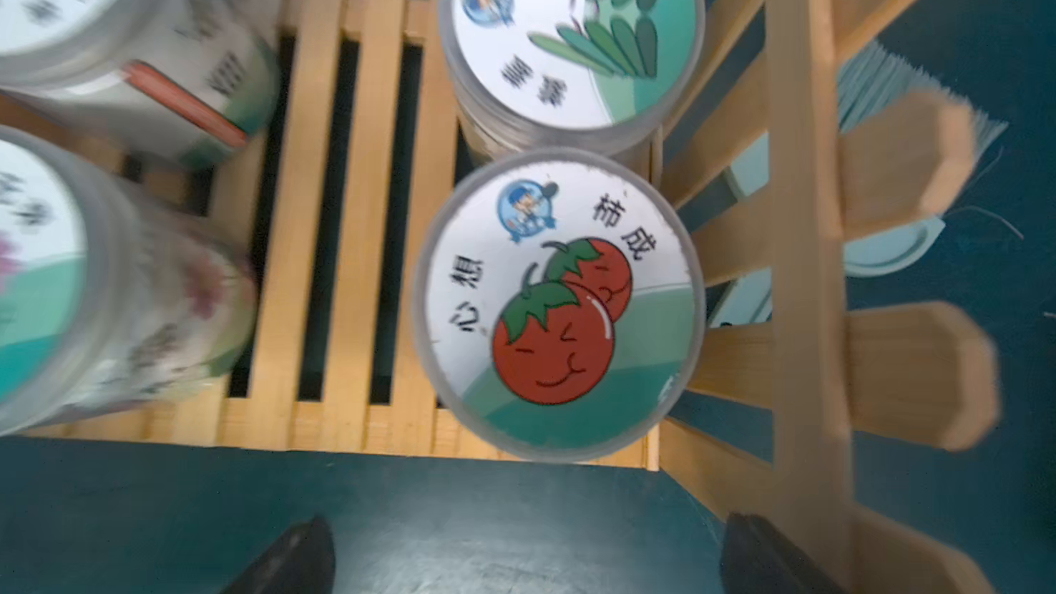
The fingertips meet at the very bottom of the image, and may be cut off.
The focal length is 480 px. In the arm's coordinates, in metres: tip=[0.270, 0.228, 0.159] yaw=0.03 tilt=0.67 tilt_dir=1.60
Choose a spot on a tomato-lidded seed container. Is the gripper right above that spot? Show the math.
Tomato-lidded seed container: pixel (560, 297)
Going straight down, the gripper lands at: (523, 457)
Error right in the picture ≈ 0.011 m
Error up in the picture ≈ 0.053 m
Picture right, in the arm's axes = (cos(yaw), sin(yaw)) = (cos(0.03), sin(0.03)) = (1.000, 0.030)
Picture up, in the arm's axes = (-sin(yaw), cos(yaw)) = (-0.030, 1.000)
Move = error right × picture right + error up × picture up = 0.011 × (1.000, 0.030) + 0.053 × (-0.030, 1.000) = (0.009, 0.053) m
Target = tip + move = (0.270, 0.228) + (0.009, 0.053) = (0.279, 0.281) m
Distance to move = √(0.009² + 0.053²) = 0.054 m
Lined up (within 0.02 m)? 0.054 ≥ 0.02, so no
